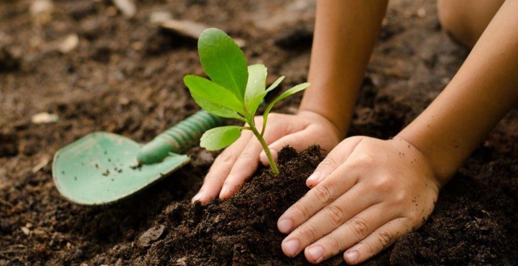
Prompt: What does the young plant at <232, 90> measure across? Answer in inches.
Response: 4 inches.

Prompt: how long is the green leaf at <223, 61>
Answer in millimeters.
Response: 64 millimeters.

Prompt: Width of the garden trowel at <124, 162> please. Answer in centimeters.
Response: 6 centimeters.

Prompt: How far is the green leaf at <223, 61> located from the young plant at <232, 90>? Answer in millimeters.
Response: 25 millimeters.

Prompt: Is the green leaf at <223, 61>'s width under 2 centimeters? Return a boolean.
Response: False

